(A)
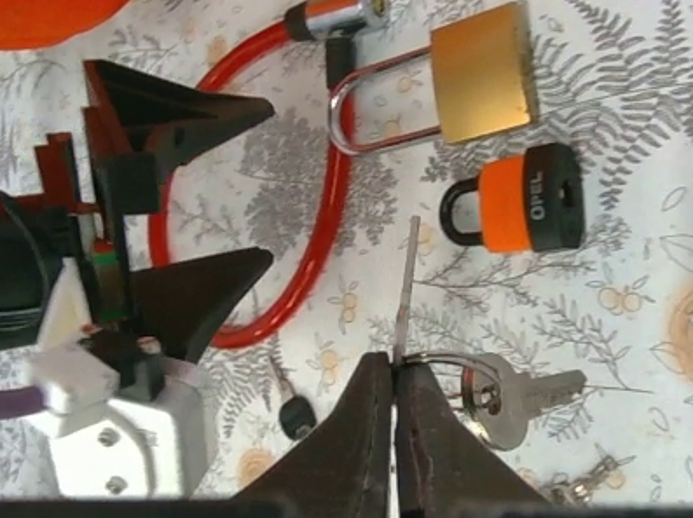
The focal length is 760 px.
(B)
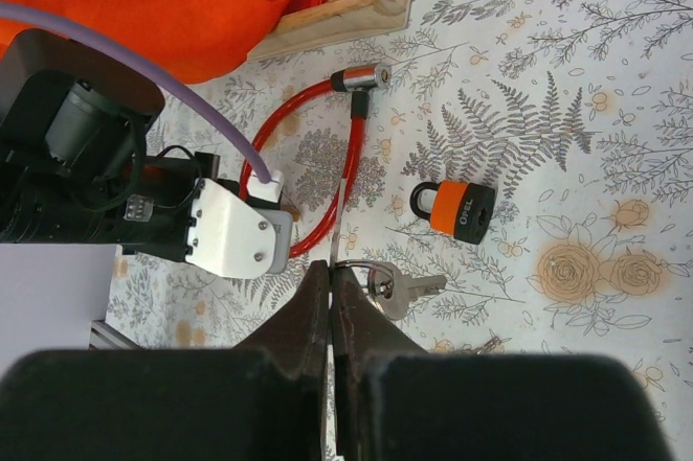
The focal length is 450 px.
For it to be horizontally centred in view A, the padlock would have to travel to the left.
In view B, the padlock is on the right.
